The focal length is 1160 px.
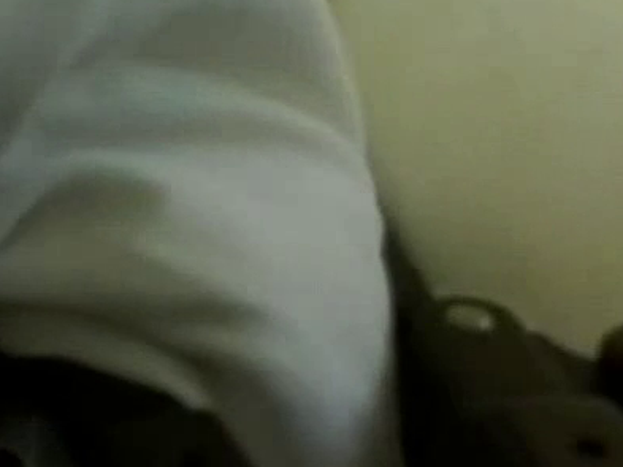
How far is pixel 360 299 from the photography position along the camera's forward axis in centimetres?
12.6

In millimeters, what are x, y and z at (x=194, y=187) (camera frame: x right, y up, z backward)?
(-12, 5, -116)

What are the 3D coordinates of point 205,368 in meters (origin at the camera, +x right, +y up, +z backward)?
(-0.011, -0.013, -0.115)

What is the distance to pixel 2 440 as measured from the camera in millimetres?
107

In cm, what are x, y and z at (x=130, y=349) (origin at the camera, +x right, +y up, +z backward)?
(-1.8, -1.1, -11.4)

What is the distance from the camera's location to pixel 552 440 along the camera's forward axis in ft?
0.351

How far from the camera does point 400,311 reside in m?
0.138

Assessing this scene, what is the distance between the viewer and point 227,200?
0.119 m

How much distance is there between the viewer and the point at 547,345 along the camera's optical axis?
5.34 inches

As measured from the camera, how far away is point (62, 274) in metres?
0.112

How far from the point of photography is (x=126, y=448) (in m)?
0.101

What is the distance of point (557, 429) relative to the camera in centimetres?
10.9
